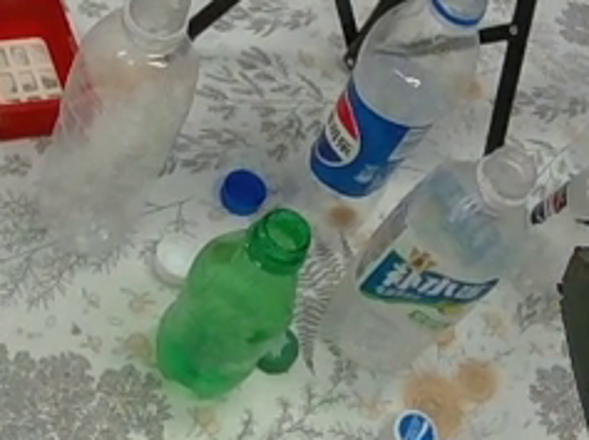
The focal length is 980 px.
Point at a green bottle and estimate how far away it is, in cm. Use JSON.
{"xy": [227, 319], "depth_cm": 49.7}
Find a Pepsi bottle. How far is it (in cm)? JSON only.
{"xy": [416, 68], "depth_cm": 53.2}
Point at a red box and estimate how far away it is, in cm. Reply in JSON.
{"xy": [6, 26], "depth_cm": 67.3}
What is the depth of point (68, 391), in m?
0.554
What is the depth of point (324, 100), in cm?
75.0
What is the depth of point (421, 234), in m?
0.525
